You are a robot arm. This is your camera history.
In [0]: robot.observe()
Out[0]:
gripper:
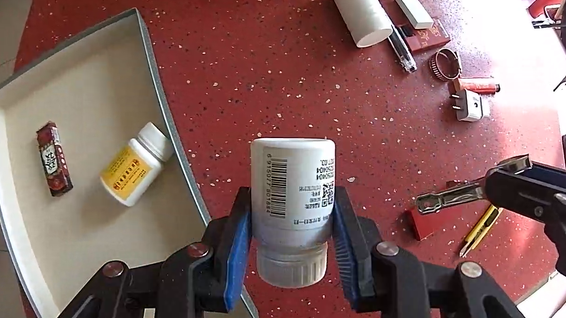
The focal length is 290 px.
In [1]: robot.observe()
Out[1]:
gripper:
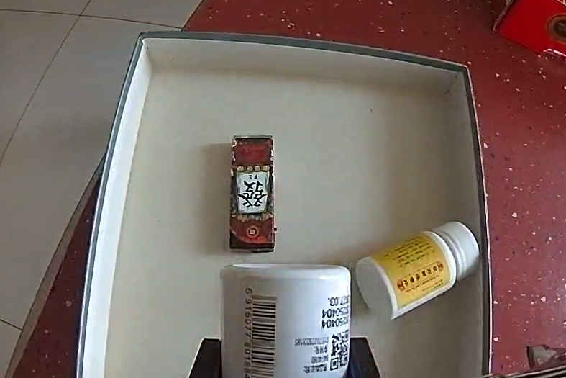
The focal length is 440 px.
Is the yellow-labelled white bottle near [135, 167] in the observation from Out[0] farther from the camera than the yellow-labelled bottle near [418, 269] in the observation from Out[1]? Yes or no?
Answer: No
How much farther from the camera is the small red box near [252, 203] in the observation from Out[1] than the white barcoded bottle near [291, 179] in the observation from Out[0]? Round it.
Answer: 14 centimeters
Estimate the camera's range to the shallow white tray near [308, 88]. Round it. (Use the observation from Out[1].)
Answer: About 27 centimeters
